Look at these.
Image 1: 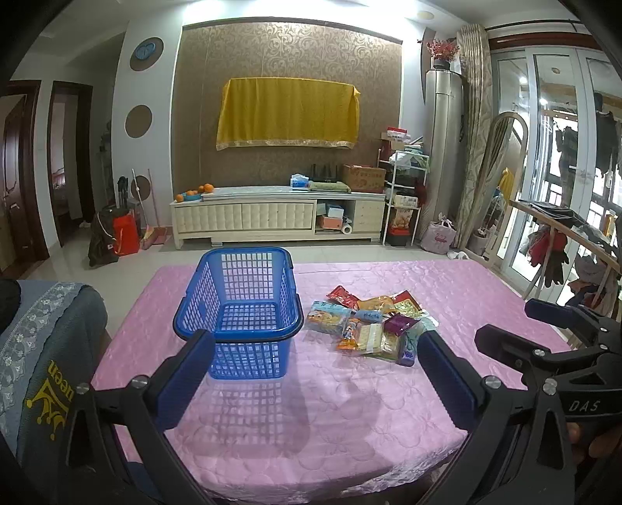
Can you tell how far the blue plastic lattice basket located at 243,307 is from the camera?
50.2 cm
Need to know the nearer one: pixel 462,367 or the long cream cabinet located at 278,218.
pixel 462,367
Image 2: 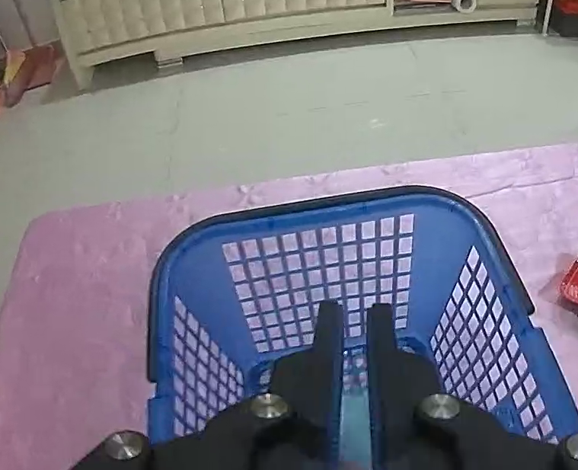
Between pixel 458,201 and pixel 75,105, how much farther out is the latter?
119.0 cm
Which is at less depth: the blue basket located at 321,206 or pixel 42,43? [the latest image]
the blue basket located at 321,206
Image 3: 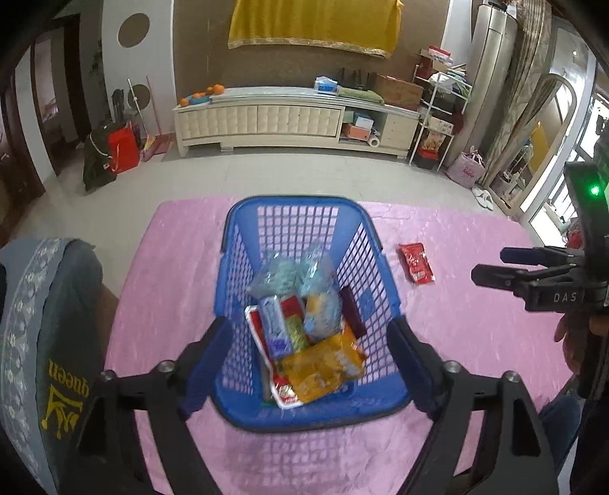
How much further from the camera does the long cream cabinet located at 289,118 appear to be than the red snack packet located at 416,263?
90.3 cm
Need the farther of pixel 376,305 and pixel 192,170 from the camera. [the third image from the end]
pixel 192,170
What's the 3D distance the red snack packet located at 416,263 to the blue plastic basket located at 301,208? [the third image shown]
24.1 cm
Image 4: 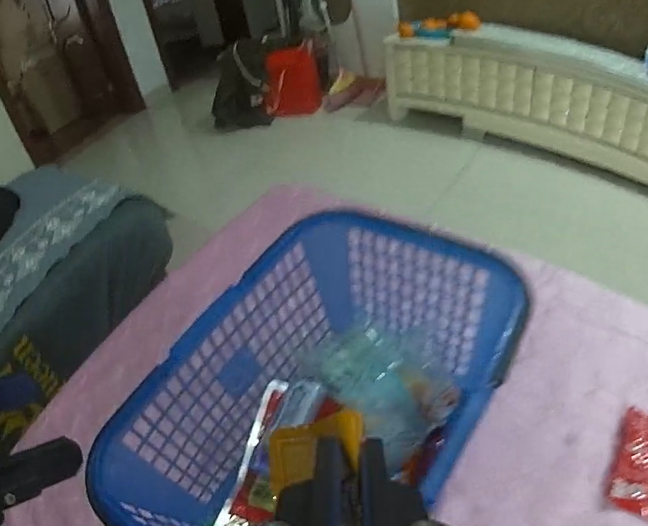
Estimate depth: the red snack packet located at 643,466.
22.4 cm
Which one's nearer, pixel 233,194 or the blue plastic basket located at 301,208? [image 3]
the blue plastic basket located at 301,208
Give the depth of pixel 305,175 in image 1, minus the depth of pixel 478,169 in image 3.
56.1 cm
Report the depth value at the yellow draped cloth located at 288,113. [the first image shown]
163.2 cm
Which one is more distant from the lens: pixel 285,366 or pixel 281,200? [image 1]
pixel 281,200
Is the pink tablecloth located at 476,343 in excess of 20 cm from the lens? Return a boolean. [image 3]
true
